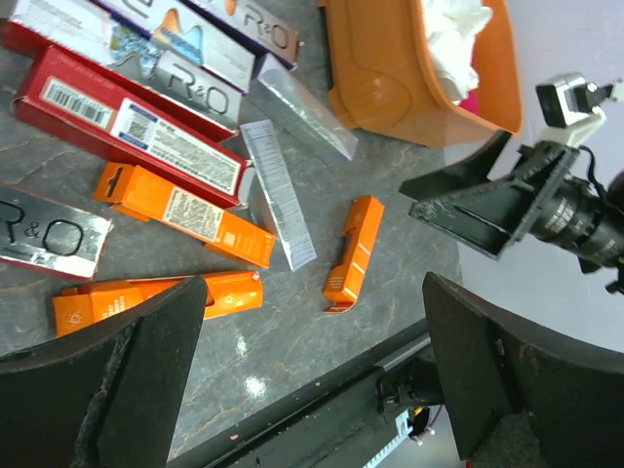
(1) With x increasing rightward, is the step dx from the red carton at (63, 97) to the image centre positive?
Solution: yes
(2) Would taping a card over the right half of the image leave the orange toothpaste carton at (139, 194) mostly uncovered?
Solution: yes
